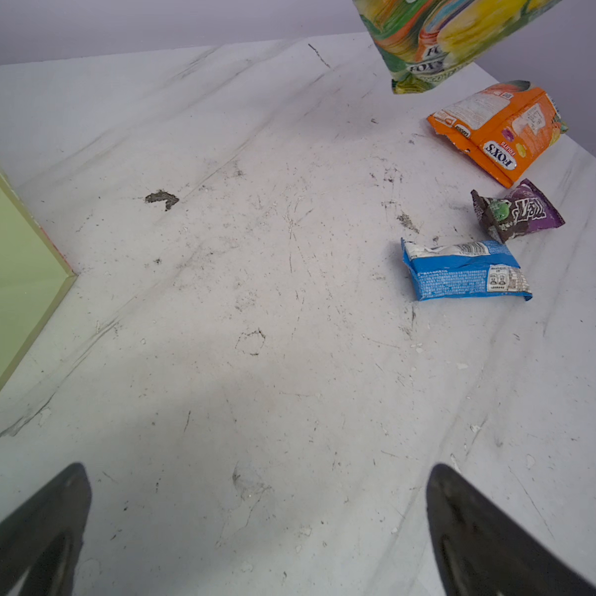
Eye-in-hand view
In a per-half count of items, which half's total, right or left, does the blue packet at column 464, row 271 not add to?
Left

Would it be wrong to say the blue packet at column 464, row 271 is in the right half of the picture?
No

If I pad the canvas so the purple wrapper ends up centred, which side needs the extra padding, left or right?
Right

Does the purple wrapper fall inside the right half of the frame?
Yes

